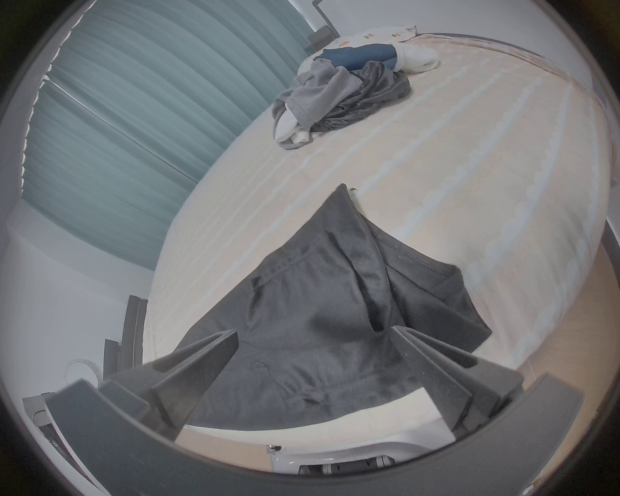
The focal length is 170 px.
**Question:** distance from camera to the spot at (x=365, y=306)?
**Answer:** 13.5 cm or so.

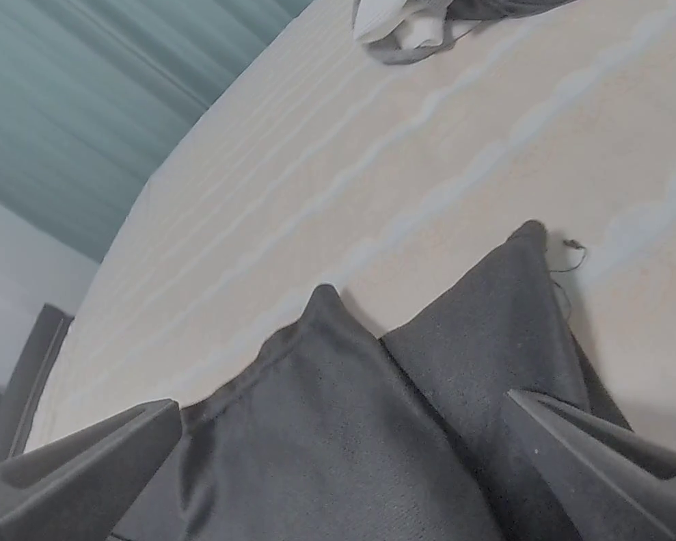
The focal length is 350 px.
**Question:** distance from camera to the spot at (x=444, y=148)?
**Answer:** 19.0 cm or so.

